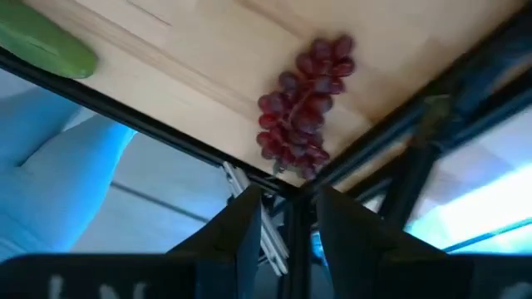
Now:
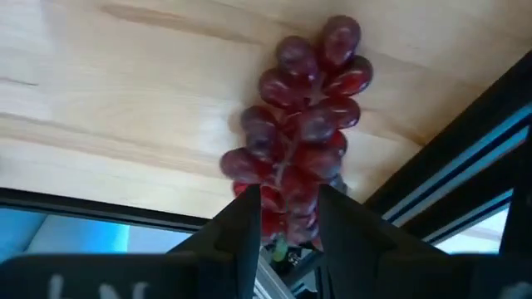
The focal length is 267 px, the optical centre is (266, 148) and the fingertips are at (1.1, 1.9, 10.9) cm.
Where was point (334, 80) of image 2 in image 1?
[335, 66]
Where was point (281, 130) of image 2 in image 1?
[301, 86]
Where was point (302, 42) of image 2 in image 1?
[325, 41]
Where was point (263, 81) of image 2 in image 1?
[300, 58]
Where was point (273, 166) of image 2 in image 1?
[292, 105]
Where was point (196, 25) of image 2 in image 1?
[276, 19]
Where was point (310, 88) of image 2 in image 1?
[323, 67]
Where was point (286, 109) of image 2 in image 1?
[308, 75]
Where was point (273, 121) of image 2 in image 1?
[298, 80]
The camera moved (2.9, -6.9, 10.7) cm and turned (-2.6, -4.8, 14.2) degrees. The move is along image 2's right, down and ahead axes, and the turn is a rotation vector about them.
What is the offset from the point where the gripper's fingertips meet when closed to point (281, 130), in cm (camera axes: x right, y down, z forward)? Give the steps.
Match in image 1: (301, 86)
Lens distortion: small
Without the rotation = (301, 86) rotated by (2.6, 4.8, -14.2) degrees = (306, 63)
Shift in y = 63 - 130 = -67 px
Pixels from centre = 63 - 148 = -85 px
Depth = (focal length × move down - pixels from centre × move ahead) / shift = (267 × (-6.9) - (-85) × 10.7) / (-67) = (-1842.3 - (-909.5)) / (-67) = -932.8 / (-67) = 13.9 cm
Right of the camera = (x - centre x) × depth / focal length = (281 - 266) × 13.9 / 267 = 0.8 cm
Down from the camera = (y - centre y) × depth / focal length = (130 - 148) × 13.9 / 267 = -0.9 cm
Offset = (right, down, depth) - fingertips = (0.8, -0.9, 13.9) - (1.1, 1.9, 10.9) = (-0.3, -2.8, 3.0) cm
Between the fingers? no
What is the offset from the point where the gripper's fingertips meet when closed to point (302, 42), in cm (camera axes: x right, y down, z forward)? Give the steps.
Match in image 1: (325, 41)
Lens distortion: small
Without the rotation = (325, 41) rotated by (2.6, 4.8, -14.2) degrees = (319, 10)
Shift in y = 10 - 42 = -32 px
Pixels from centre = 10 - 148 = -138 px
Depth = (focal length × move down - pixels from centre × move ahead) / shift = (267 × (-6.9) - (-138) × 10.7) / (-32) = (-1842.3 - (-1476.6)) / (-32) = -365.7 / (-32) = 11.4 cm
Right of the camera = (x - centre x) × depth / focal length = (302 - 266) × 11.4 / 267 = 1.5 cm
Down from the camera = (y - centre y) × depth / focal length = (42 - 148) × 11.4 / 267 = -4.5 cm
Offset = (right, down, depth) - fingertips = (1.5, -4.5, 11.4) - (1.1, 1.9, 10.9) = (0.4, -6.4, 0.5) cm
Between the fingers? no
